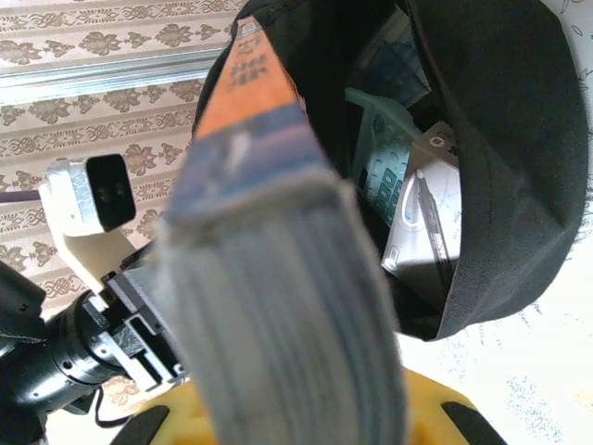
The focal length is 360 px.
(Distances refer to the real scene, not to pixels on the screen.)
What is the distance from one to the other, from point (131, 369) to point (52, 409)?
95 mm

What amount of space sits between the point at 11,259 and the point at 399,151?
0.719m

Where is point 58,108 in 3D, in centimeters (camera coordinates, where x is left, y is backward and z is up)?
(48.2, -71.7, 22.7)

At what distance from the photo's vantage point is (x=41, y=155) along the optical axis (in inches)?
27.43

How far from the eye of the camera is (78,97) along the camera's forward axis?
73.0cm

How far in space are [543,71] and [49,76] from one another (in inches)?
32.10

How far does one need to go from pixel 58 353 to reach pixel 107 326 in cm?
5.1

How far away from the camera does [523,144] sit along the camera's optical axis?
193 mm

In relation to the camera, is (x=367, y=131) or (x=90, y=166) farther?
(x=367, y=131)

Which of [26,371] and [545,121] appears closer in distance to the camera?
[545,121]

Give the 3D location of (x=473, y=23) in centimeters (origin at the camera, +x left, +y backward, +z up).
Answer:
(-9.8, -20.3, 11.2)

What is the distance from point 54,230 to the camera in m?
0.204

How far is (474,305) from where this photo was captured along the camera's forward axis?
8.05 inches

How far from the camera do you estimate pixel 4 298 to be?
0.687 feet

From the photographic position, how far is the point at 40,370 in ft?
0.733

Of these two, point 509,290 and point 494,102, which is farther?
point 509,290

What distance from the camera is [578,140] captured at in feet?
0.657

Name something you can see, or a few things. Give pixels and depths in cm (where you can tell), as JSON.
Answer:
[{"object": "student bag", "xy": [500, 139], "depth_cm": 19.1}, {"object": "calculator", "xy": [380, 158], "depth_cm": 33.6}, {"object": "book", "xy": [278, 306]}, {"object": "pen", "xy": [426, 218], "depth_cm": 26.0}]
